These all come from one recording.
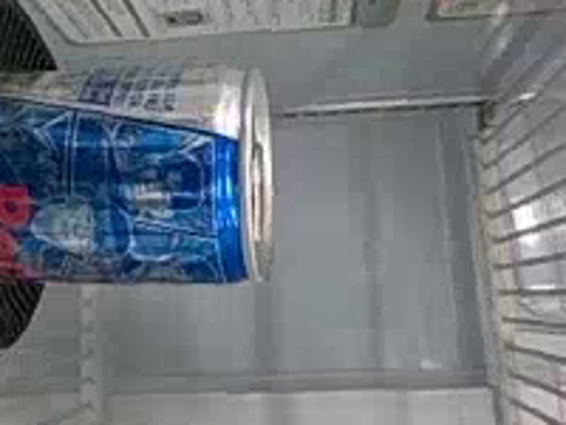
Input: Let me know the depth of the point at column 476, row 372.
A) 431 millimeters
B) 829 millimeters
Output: A
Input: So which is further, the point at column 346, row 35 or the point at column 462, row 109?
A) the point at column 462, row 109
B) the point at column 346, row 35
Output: A
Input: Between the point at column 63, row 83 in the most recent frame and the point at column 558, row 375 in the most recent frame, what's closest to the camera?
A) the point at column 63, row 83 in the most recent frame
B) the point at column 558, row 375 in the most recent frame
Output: A
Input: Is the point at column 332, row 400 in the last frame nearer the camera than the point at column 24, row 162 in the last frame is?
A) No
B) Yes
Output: A
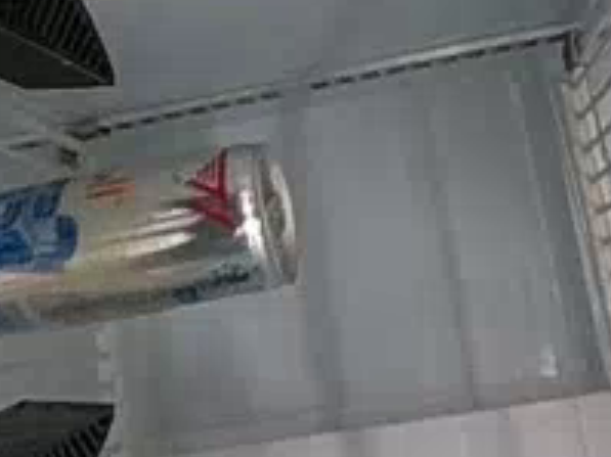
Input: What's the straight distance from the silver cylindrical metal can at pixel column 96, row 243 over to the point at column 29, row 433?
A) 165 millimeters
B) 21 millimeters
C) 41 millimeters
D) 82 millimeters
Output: D
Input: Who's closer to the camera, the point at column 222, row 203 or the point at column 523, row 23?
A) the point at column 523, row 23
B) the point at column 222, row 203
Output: B
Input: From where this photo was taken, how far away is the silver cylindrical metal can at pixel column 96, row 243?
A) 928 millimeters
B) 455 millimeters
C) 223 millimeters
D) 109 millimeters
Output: C
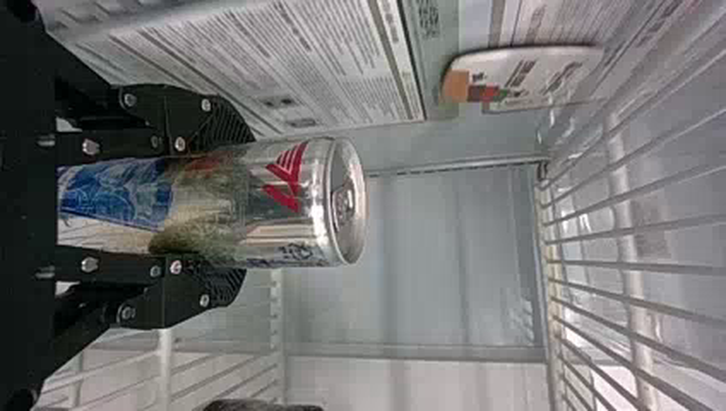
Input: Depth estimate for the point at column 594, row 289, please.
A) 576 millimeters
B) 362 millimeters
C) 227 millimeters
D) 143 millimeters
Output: C
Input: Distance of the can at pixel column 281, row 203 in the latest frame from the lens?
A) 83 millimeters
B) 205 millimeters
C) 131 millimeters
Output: C
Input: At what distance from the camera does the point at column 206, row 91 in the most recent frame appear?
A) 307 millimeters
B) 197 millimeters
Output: B
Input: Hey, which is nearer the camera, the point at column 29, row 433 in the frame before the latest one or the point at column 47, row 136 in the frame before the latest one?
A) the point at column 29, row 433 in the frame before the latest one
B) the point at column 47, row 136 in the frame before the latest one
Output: A
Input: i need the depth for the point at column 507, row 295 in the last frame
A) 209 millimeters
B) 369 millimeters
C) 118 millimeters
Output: B
